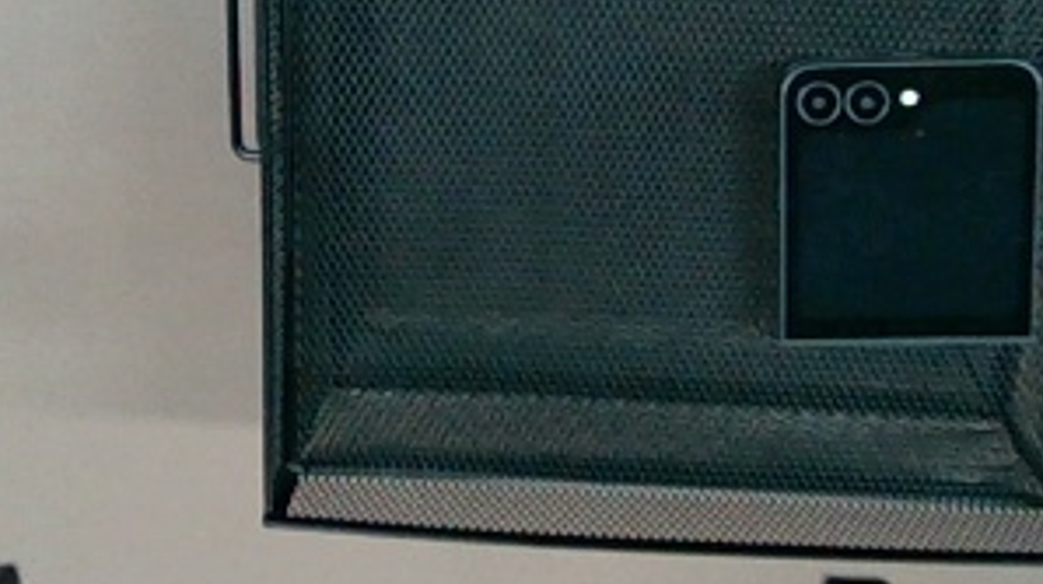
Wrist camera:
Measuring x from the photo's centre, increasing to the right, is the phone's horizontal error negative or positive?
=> positive
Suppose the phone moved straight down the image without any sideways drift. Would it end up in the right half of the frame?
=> yes
